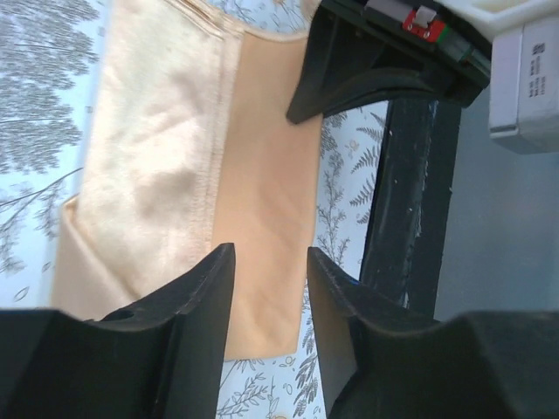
What's the distance from my viewpoint to the surface at (345,287) in meters? No need to be exact. Just the number. 0.10
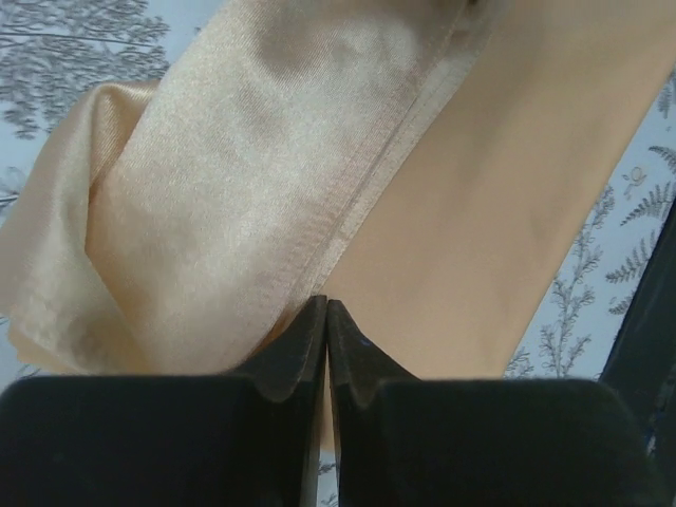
What's the distance from my viewpoint to the surface at (636,184) in meters? No need to be exact. Just the number. 0.22
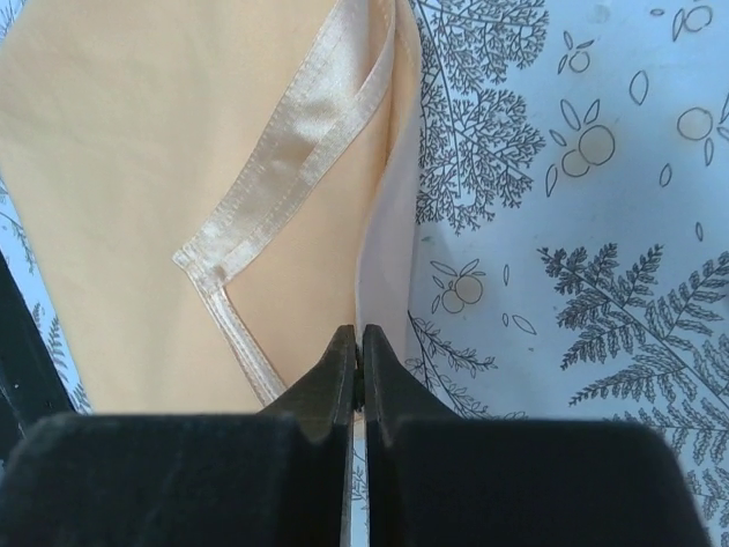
What's the distance from my viewpoint to the surface at (459,103) in meters? No need to be exact. Just the number. 0.15
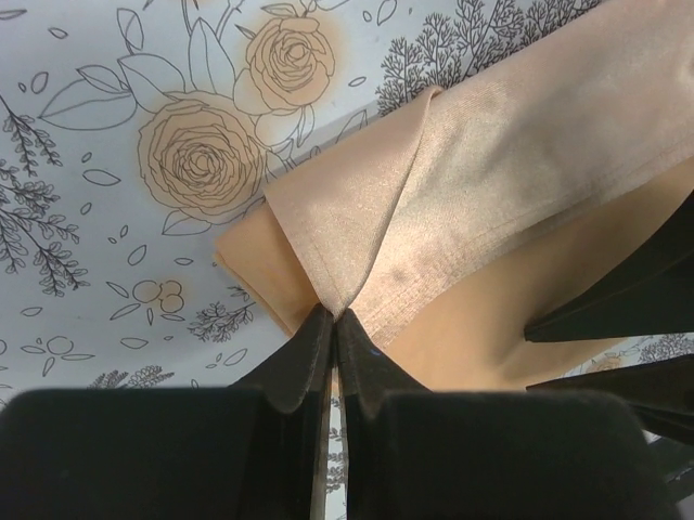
What's the distance from my viewpoint to the surface at (117,111) in meters? No need to be exact. Just the number. 0.12
